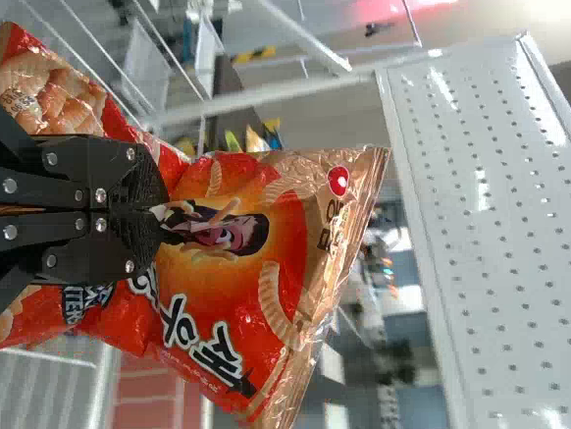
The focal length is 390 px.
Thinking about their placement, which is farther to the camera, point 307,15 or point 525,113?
point 307,15

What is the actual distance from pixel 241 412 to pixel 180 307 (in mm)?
51

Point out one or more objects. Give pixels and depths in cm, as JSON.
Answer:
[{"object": "perforated white panel", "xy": [499, 241], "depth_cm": 35.6}, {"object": "orange-and-gold snack bag", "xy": [285, 219], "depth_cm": 16.5}]

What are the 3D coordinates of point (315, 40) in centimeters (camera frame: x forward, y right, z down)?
(47.0, 3.7, -21.5)

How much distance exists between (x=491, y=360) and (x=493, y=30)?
2.008 metres

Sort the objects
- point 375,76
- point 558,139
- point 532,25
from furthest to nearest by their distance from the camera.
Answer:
1. point 532,25
2. point 375,76
3. point 558,139

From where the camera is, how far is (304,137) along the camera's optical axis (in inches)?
85.41

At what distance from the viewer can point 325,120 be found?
2121 millimetres

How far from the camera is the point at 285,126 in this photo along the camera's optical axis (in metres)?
2.163

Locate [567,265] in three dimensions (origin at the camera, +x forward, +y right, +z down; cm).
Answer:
(33.1, 24.9, 4.5)

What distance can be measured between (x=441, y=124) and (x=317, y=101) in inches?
69.46

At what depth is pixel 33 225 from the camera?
4.24 inches

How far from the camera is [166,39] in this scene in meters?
2.698

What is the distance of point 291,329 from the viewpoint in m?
0.162

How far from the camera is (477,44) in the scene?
0.468m

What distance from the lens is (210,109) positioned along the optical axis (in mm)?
555

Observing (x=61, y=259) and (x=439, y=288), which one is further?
(x=439, y=288)

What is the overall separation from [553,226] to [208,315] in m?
0.337
